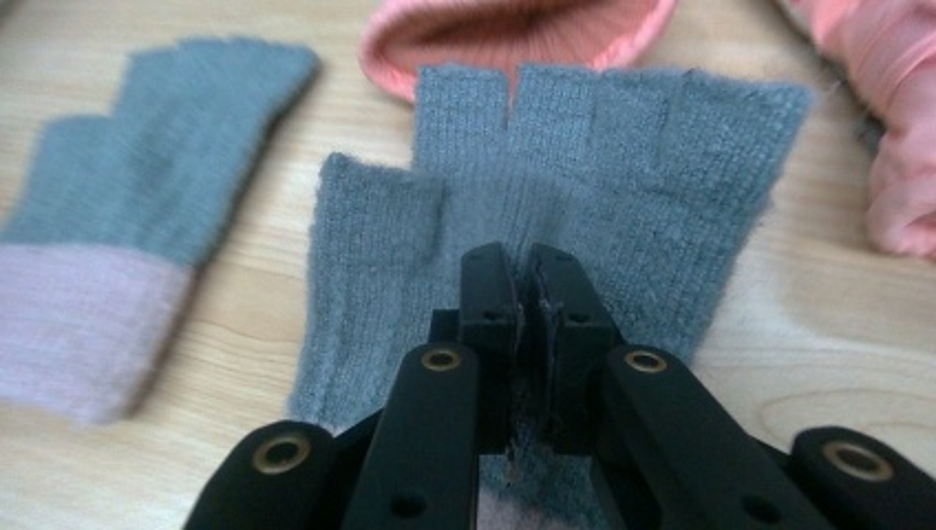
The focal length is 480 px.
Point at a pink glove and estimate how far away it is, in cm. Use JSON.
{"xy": [486, 34], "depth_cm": 15.4}
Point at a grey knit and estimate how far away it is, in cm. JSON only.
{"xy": [621, 171], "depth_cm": 8.5}
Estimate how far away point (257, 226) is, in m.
0.171
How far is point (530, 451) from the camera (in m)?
0.084
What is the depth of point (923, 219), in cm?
11.5
